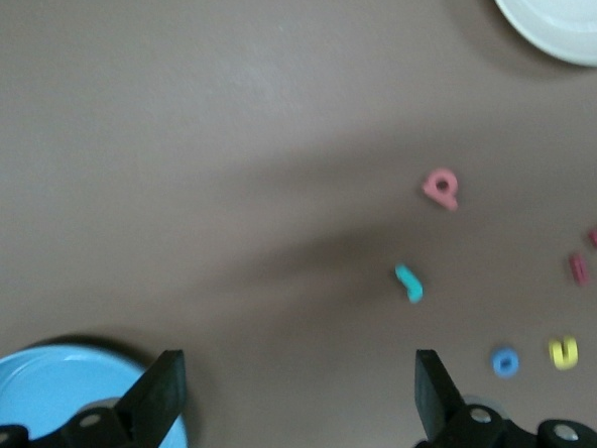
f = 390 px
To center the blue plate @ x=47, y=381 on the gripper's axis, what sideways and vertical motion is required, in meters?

0.239 m left, 0.107 m down.

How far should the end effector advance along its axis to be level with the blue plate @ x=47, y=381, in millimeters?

174 mm.

